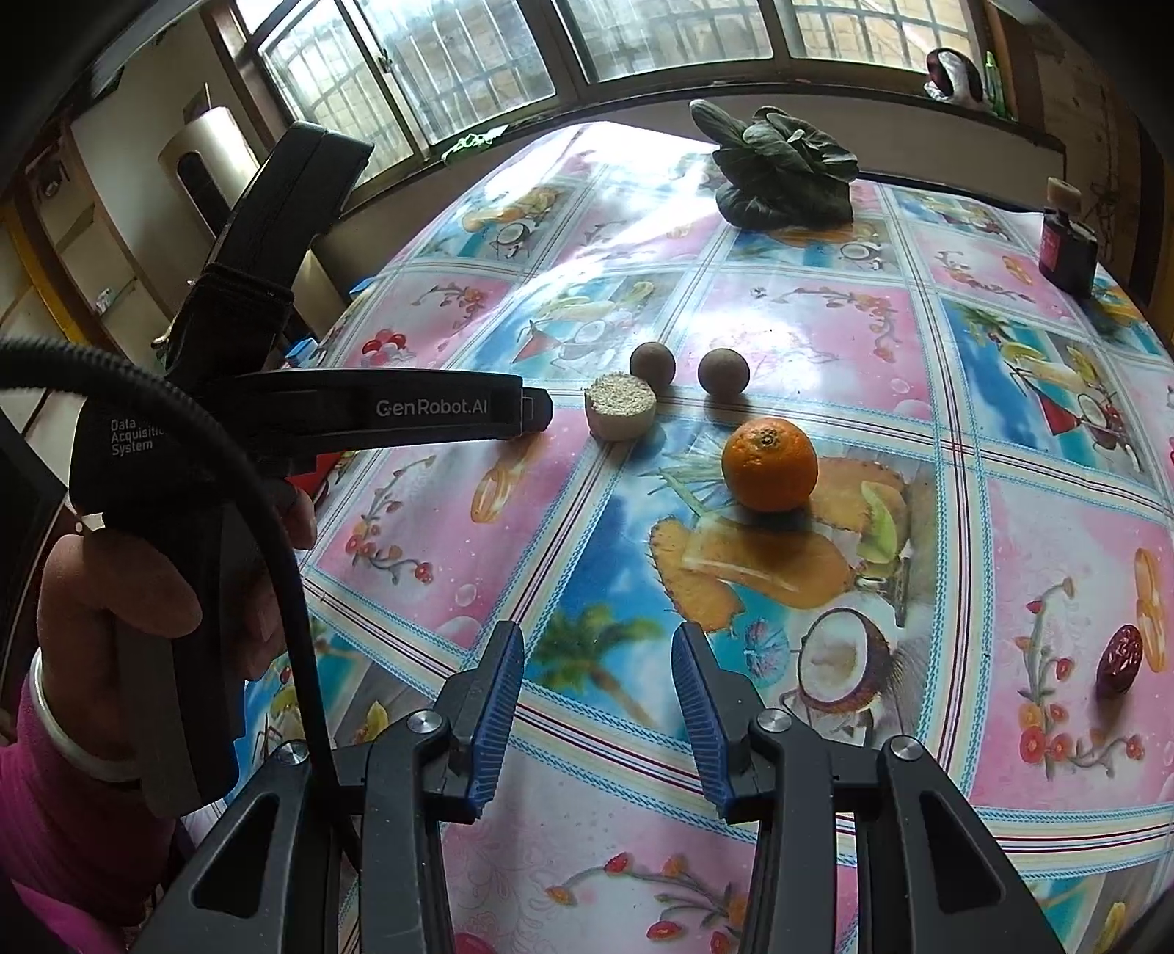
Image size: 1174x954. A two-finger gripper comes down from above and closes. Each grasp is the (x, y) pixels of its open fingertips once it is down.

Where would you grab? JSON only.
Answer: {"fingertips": [[701, 428], [746, 352]]}

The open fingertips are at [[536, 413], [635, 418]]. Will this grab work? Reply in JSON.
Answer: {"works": false, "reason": "finger_hits_object"}

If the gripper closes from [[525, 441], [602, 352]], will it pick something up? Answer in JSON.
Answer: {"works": false, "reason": "misses"}

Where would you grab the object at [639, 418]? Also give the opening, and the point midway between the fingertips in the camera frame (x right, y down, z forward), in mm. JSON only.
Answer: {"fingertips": [[578, 396], [695, 409]], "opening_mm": 60, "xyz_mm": [19, -54, 200]}

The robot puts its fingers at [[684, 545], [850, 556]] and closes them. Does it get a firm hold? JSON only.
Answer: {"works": false, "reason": "misses"}

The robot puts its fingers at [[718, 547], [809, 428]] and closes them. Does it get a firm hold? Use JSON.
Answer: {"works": true}

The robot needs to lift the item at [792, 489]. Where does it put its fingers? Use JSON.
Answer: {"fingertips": [[694, 481], [845, 486]]}

